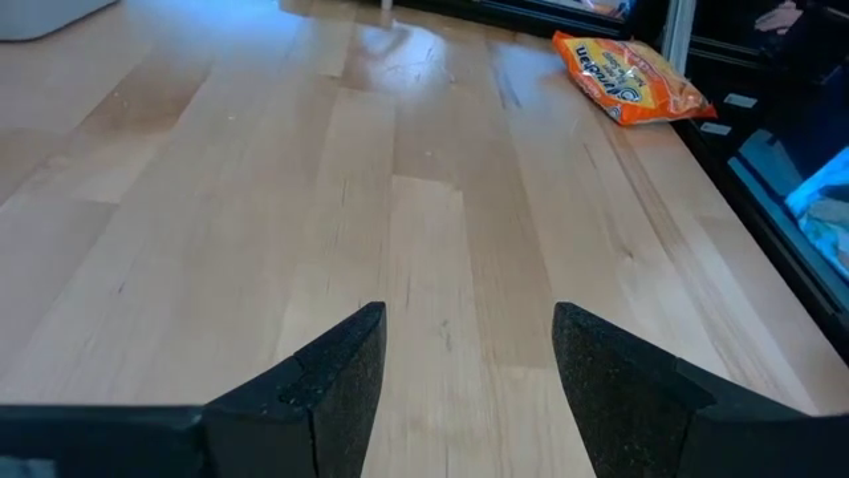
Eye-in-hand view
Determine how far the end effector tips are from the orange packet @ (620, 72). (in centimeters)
42.2cm, roughly.
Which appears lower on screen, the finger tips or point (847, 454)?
Point (847, 454) is lower in the 2D image.
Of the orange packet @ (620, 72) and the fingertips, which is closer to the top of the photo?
The orange packet @ (620, 72) is nearer the top of the photo than the fingertips.
